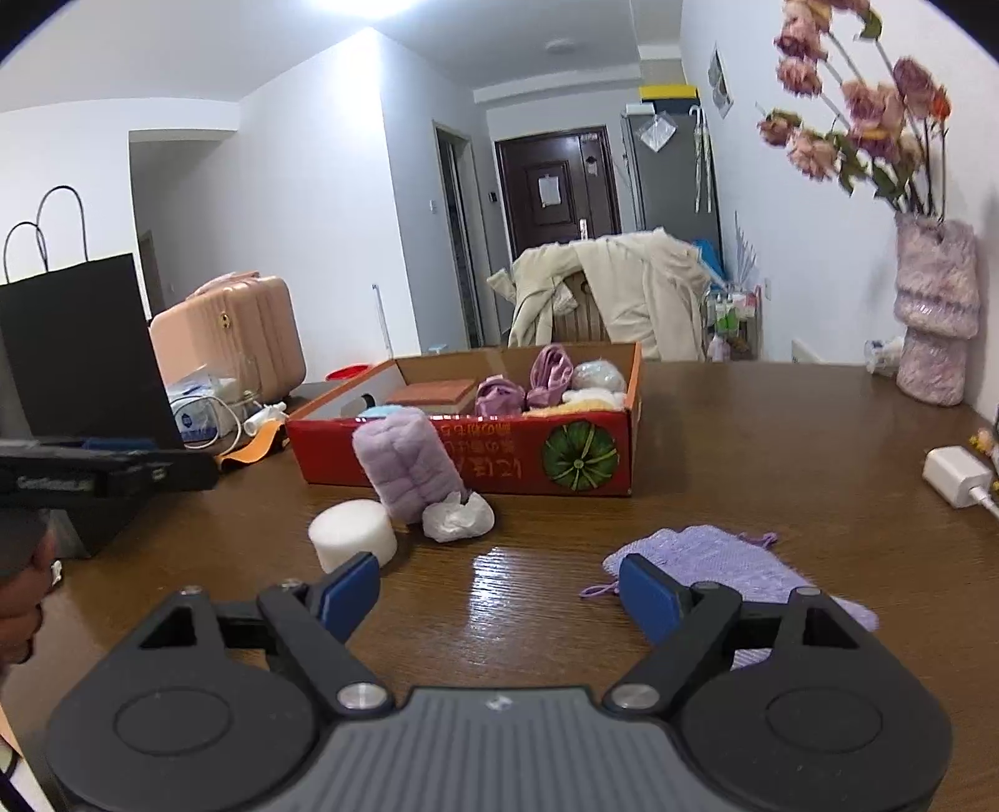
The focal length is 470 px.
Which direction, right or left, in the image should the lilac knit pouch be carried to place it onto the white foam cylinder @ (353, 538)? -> left
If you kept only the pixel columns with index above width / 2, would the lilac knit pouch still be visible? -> yes
